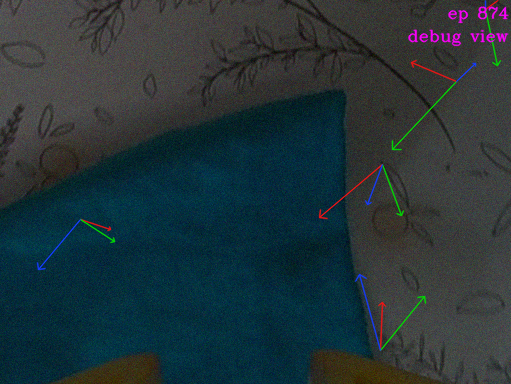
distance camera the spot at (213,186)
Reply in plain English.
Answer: The range from the camera to the spot at (213,186) is 12.8 cm.
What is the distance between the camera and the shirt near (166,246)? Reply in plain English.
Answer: From the look of it, the shirt near (166,246) is 13.1 cm from the camera.
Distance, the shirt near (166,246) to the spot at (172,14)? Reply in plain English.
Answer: The distance of the shirt near (166,246) from the spot at (172,14) is about 5.4 cm.
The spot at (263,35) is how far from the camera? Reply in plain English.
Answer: The spot at (263,35) is at a depth of 13.9 cm.
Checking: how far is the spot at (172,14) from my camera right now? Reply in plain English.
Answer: From the look of it, the spot at (172,14) is 13.7 cm from the camera.
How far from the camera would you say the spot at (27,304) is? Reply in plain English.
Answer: The estimated depth of the spot at (27,304) from the camera is 12.5 cm.
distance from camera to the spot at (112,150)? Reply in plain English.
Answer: The image puts the spot at (112,150) at a depth of 13.5 cm.
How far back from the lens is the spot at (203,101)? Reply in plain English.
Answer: The depth at the spot at (203,101) is 13.8 cm.
